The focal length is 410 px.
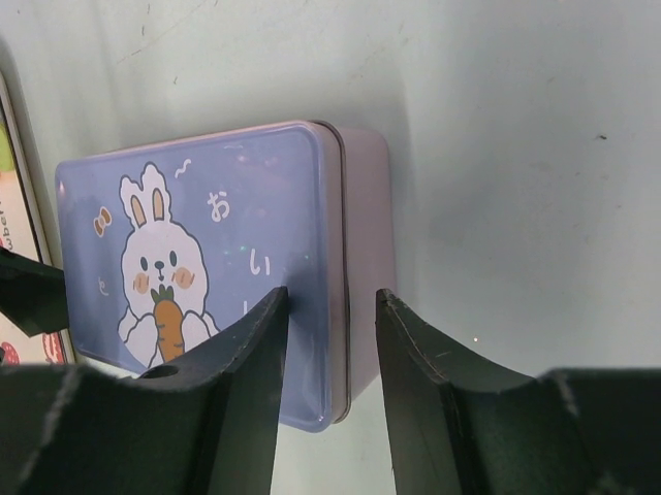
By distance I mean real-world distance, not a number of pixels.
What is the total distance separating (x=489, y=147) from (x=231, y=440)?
138mm

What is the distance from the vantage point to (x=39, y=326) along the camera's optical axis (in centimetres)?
27.6

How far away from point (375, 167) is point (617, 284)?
0.099 metres

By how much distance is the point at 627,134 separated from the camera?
5.24 inches

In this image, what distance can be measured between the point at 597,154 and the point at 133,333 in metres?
0.222

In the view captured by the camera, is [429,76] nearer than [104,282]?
Yes

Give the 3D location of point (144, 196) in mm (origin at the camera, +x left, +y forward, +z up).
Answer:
(91, 191, 26)

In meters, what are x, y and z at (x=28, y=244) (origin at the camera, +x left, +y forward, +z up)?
(0.299, 0.389, 0.005)

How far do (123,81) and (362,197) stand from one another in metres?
0.207

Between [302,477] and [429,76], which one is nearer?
[429,76]

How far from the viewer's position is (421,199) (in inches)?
6.90

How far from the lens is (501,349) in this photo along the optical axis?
17.0cm

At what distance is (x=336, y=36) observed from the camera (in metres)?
0.180

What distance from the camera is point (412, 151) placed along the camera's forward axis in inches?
6.80

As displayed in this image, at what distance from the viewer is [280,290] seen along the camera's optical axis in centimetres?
13.7

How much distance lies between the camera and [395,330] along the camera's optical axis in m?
0.101

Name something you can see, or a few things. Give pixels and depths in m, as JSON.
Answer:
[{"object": "tin", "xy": [208, 258], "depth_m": 0.173}]

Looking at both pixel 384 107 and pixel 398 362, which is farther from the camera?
pixel 384 107
